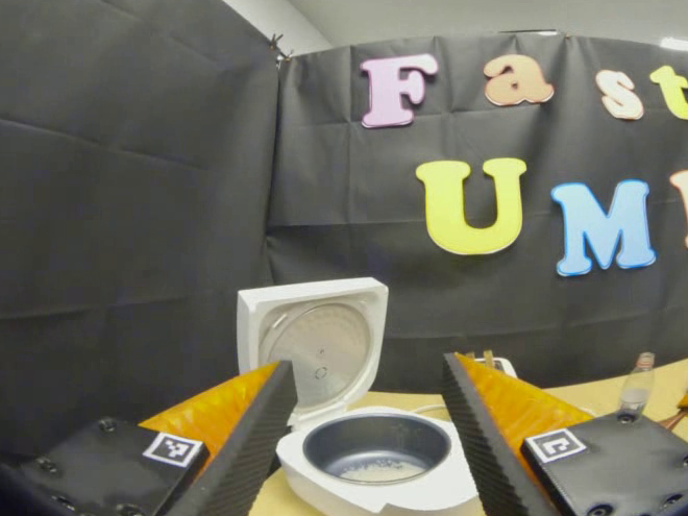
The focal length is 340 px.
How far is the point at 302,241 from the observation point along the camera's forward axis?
1147 mm

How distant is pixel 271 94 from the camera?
1.241 meters

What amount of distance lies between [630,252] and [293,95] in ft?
4.792

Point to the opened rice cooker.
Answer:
(367, 462)

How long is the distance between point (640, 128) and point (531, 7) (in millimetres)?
2095

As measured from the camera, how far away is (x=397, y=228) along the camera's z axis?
1.035 m

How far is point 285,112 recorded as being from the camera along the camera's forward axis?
1259 mm

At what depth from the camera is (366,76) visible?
3.743 ft

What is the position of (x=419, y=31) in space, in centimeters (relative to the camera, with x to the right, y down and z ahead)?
(71.0, -250.0, 248.9)

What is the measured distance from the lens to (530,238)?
88.7 centimetres

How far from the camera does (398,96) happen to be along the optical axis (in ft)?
3.565

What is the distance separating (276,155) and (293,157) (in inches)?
3.20

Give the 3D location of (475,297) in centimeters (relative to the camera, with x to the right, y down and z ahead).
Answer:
(39.2, 14.4, 94.1)

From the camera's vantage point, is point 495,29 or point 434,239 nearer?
point 434,239

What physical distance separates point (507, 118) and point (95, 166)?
1214mm

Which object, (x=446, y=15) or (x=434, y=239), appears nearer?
(x=434, y=239)

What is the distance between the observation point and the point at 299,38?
97.02 inches

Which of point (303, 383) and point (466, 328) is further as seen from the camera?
point (466, 328)
